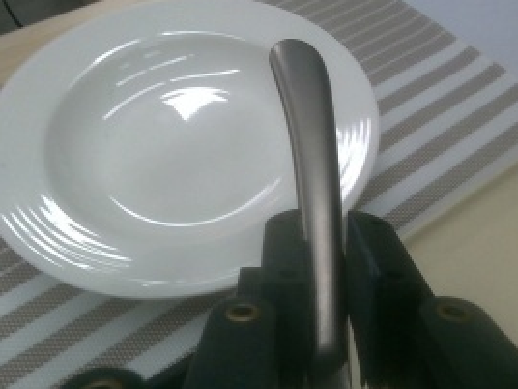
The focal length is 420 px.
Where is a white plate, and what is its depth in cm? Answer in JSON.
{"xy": [138, 179], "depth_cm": 23.9}
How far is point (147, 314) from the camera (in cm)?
20.3
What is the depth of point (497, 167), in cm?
24.6
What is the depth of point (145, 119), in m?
0.26
